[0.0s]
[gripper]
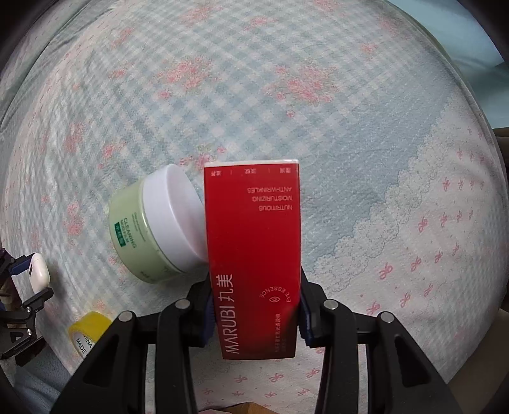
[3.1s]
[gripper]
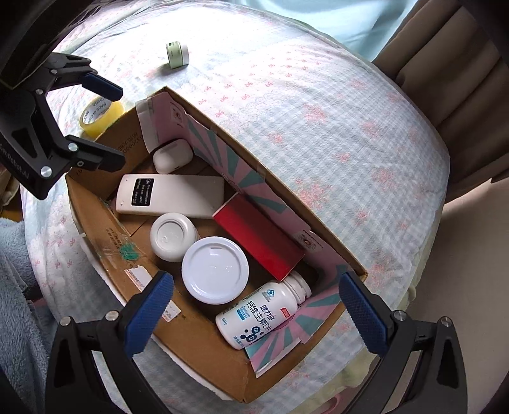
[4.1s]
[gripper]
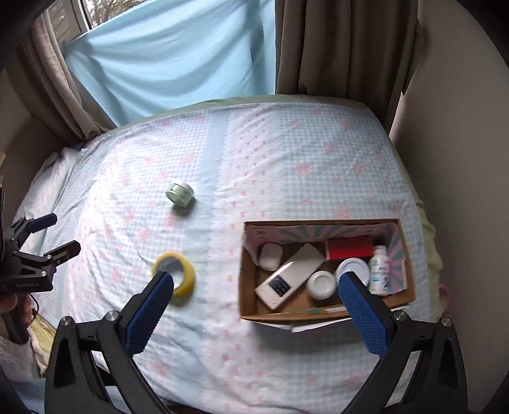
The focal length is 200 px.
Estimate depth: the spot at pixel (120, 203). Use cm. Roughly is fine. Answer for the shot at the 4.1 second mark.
around 54 cm
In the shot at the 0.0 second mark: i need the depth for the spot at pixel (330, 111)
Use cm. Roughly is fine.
around 13 cm
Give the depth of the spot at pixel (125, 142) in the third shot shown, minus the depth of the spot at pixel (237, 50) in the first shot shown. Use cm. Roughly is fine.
56 cm
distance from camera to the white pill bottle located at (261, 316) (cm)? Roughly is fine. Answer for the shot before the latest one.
around 18 cm
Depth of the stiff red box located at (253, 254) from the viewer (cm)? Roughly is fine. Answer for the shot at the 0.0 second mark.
around 8 cm
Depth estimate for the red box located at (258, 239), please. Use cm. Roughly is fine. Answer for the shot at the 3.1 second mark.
around 21 cm
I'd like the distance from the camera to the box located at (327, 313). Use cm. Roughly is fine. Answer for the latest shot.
around 27 cm
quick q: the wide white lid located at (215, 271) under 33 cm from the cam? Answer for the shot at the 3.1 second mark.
yep
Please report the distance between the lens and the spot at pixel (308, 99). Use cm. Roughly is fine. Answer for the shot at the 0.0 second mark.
around 13 cm
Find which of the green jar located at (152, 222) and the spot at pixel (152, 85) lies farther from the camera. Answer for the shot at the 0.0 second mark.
the spot at pixel (152, 85)
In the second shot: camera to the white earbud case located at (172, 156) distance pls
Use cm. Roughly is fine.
around 25 cm
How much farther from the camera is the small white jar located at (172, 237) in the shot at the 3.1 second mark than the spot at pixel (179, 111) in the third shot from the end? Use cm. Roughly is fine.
6 cm
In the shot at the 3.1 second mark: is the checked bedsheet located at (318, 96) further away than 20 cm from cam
yep
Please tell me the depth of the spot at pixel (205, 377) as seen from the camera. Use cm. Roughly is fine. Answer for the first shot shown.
around 15 cm
